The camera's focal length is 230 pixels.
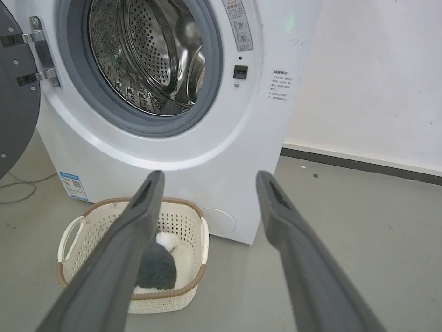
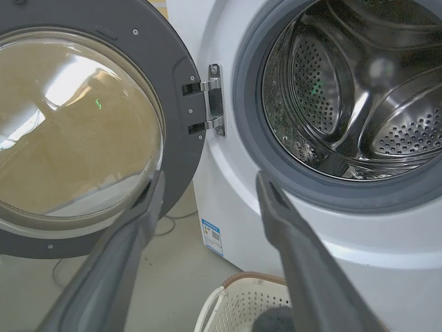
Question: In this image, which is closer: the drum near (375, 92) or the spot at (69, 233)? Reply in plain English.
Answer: Depth-wise, of the drum near (375, 92) and the spot at (69, 233), the nearer is the spot at (69, 233).

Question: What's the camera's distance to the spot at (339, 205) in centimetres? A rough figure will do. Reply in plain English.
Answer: The distance from the camera to the spot at (339, 205) is 38 centimetres.

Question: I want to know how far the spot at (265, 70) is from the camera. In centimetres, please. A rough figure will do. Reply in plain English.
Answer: The spot at (265, 70) is at a depth of 41 centimetres.

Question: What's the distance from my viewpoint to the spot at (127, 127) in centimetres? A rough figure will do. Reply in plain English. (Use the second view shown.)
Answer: As far as I can tell, the spot at (127, 127) is 36 centimetres from the camera.

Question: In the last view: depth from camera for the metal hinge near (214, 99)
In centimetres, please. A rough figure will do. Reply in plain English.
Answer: Looking through the camera, the metal hinge near (214, 99) is about 44 centimetres away.

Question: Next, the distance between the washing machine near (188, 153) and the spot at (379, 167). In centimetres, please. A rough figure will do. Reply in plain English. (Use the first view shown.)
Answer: The direct distance between the washing machine near (188, 153) and the spot at (379, 167) works out to 86 centimetres.

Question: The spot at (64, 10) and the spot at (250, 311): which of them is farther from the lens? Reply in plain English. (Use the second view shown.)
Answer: Of the spot at (64, 10) and the spot at (250, 311), the more distant from the viewpoint is the spot at (250, 311).

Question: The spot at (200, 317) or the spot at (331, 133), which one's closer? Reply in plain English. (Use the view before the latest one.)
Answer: The spot at (331, 133) and the spot at (200, 317) differ in depth, and the closer of them is the spot at (200, 317).

